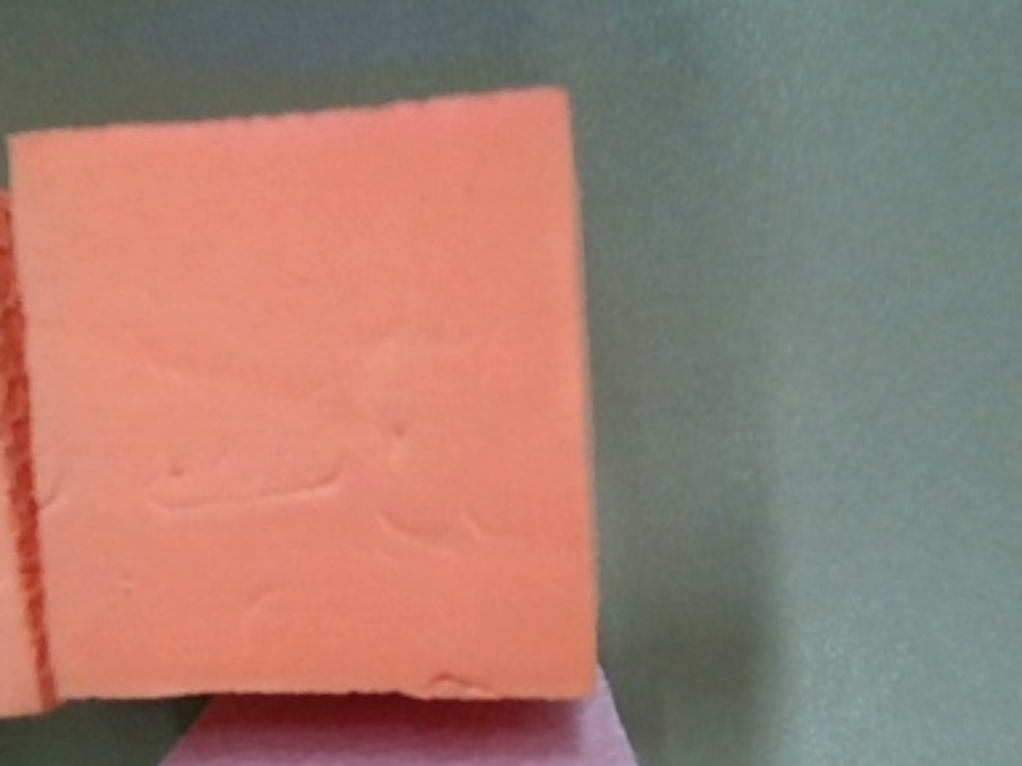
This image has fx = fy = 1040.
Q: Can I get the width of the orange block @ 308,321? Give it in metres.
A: I'd say 0.057 metres.
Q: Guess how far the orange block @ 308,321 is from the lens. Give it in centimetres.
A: 10.4 centimetres from the camera.
